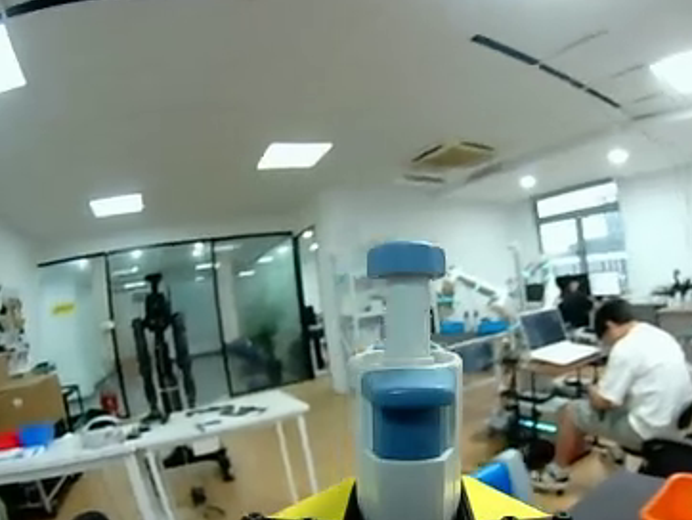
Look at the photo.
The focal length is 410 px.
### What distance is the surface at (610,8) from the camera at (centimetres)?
159.4 cm

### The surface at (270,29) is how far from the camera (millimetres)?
1942 mm

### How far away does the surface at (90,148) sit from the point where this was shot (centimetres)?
275.9 cm

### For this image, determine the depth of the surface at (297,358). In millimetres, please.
6004 mm

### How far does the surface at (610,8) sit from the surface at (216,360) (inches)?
230.4 in

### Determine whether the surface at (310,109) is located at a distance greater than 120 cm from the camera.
yes

